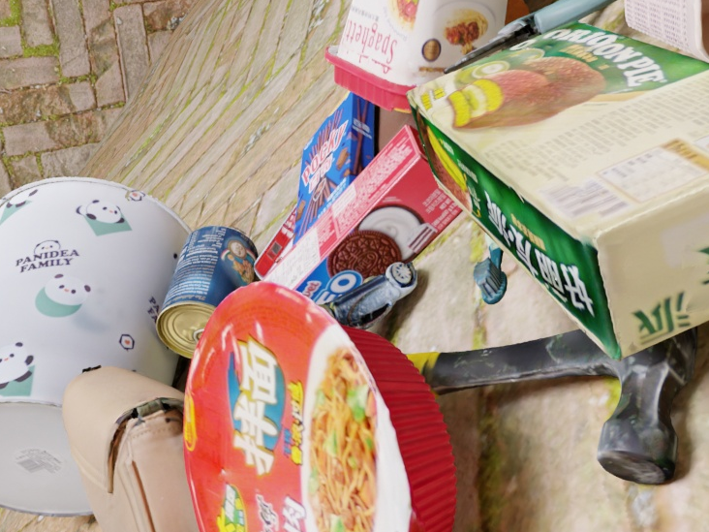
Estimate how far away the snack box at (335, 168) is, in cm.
74.6
